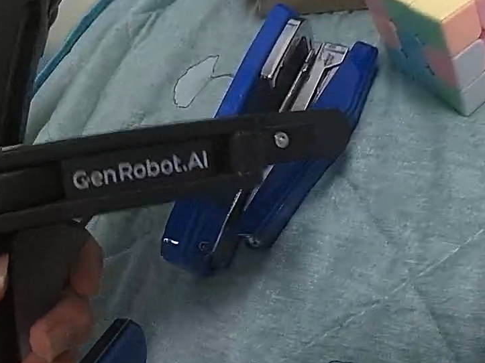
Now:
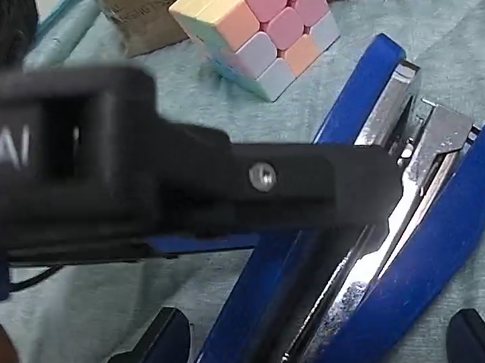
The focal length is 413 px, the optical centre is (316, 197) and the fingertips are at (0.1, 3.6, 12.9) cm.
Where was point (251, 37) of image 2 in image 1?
[471, 44]
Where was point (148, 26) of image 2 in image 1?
out of view
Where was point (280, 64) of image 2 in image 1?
out of view
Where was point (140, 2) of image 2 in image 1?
out of view
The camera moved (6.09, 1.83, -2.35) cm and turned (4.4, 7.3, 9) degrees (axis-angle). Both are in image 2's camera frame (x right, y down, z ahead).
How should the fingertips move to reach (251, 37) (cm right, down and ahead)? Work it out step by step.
Match in image 1: (471, 44)
Lens distortion: too large to triangulate
Estimated depth: about 17.7 cm
Right of the camera: about -3.0 cm
Down from the camera: about -7.3 cm
From the fingertips = (right, down, depth) - fingertips = (-3.0, -7.3, 17.7) - (0.1, 3.6, 12.9) = (-3.1, -10.9, 4.8) cm
Between the fingers? no
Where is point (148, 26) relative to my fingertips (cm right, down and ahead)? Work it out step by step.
Match in image 1: out of view, so can't triangulate
Estimated depth: about 27.0 cm
Right of the camera: about -12.5 cm
Down from the camera: about -12.8 cm
From the fingertips = (right, down, depth) - fingertips = (-12.5, -12.8, 27.0) - (0.1, 3.6, 12.9) = (-12.6, -16.4, 14.1) cm
Between the fingers? no
